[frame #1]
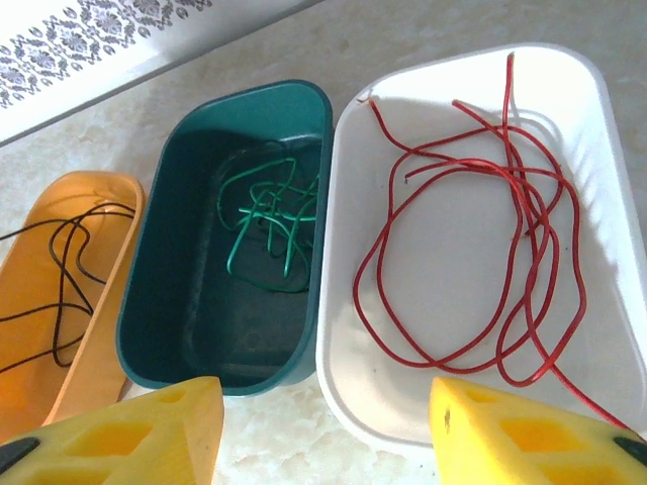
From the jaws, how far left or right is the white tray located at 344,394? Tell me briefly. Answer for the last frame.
Estimate: 11 millimetres right.
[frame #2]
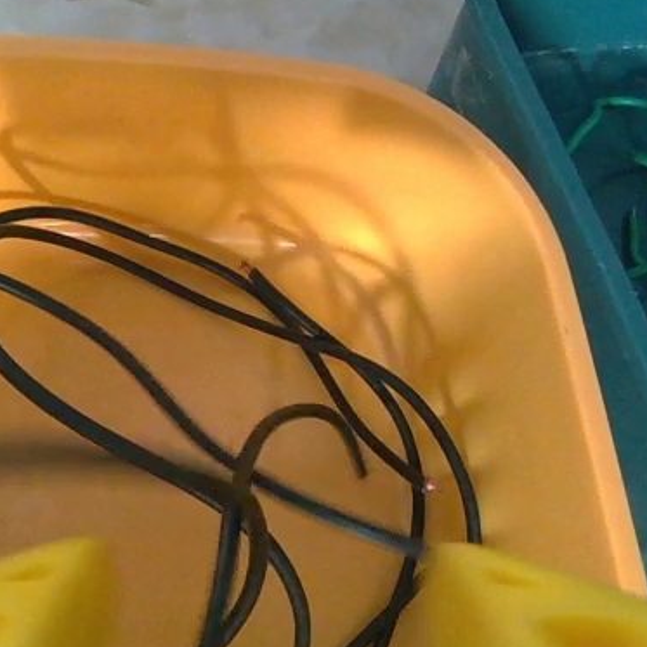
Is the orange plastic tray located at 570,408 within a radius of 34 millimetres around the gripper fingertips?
no
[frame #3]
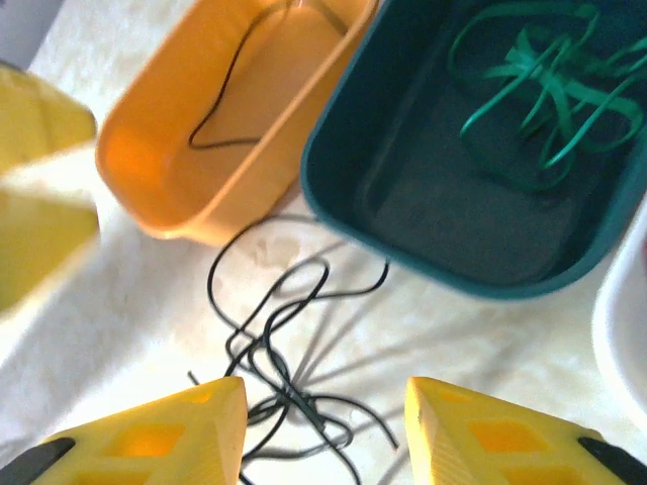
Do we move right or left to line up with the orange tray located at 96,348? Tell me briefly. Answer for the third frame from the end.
Going by the photo, left.
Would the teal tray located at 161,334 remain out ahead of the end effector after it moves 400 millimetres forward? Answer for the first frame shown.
no
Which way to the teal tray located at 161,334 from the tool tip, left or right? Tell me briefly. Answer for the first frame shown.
left
